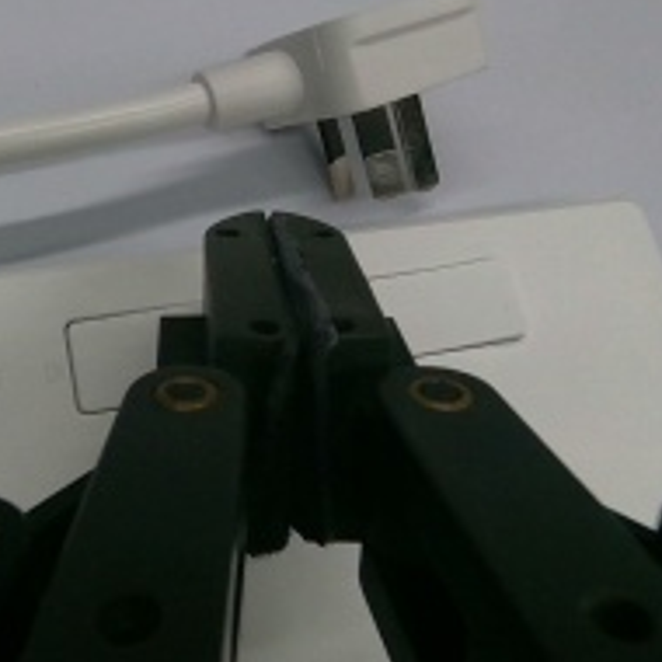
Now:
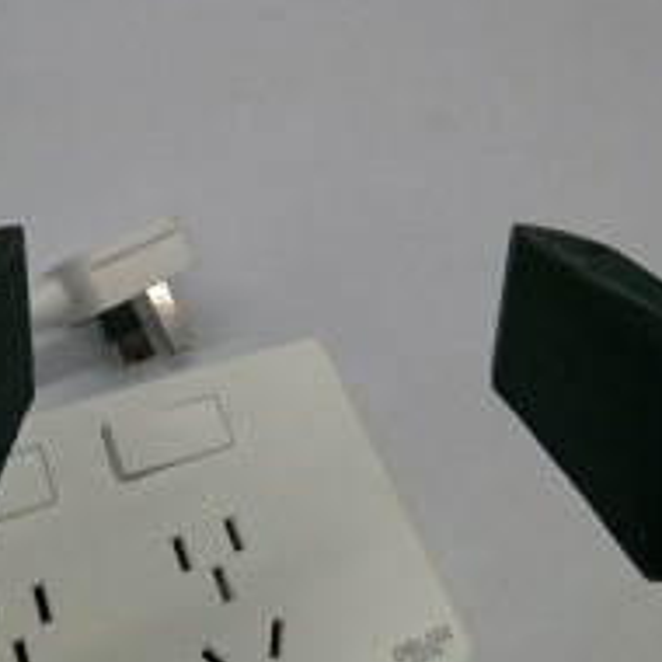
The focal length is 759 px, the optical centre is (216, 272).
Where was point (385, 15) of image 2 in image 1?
out of view
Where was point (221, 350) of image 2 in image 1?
[465, 197]
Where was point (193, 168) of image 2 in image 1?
out of view
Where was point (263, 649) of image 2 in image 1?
hidden
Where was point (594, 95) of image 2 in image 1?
out of view
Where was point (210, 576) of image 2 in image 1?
hidden
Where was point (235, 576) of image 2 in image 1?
hidden
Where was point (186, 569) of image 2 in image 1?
hidden
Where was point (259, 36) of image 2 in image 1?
out of view
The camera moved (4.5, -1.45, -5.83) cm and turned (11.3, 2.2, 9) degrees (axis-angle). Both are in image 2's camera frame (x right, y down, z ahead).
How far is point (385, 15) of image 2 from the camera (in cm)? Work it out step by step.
Match in image 1: out of view, so can't triangulate
Depth by eye ≈ 32.0 cm
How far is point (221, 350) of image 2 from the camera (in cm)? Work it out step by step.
Match in image 1: (465, 197)
Lens distortion: small
Corrected for the turn = (465, 197) rotated by (-11.3, -2.2, -9) degrees = (429, 311)
Disparity in x = 429 - 221 = 208 px
Pixels from centre = 429 - 216 = 213 px
Depth = (focal length × move right - pixels from centre × move ahead) / disparity = (759 × 4.5 - 213 × (-5.83)) / 208 = (3415.5 - (-1241.79)) / 208 = 4657.29 / 208 = 22.4 cm
